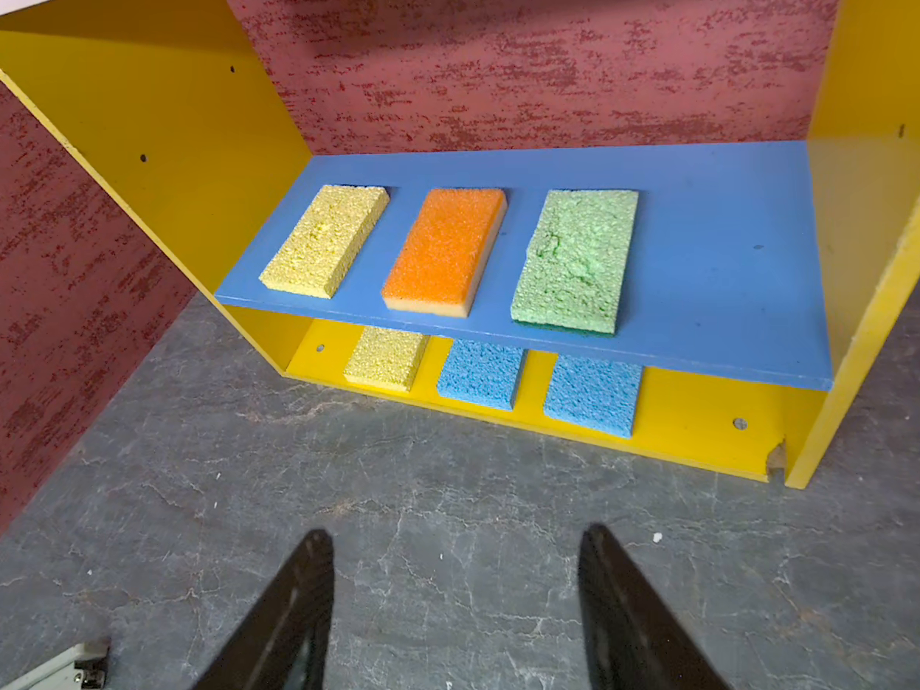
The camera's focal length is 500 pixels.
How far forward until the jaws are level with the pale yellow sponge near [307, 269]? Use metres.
Around 0.331 metres.

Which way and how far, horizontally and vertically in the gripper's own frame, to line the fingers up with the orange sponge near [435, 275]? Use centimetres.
Left: 1.2 centimetres, down: 8.1 centimetres.

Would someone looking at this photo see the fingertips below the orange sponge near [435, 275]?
Yes.

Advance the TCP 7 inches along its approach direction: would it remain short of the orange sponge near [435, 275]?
Yes.

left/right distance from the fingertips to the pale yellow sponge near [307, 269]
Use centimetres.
Left: 12.6 centimetres.

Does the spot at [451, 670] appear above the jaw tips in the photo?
No.

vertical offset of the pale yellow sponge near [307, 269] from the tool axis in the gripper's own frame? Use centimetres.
Down: 10.2 centimetres.

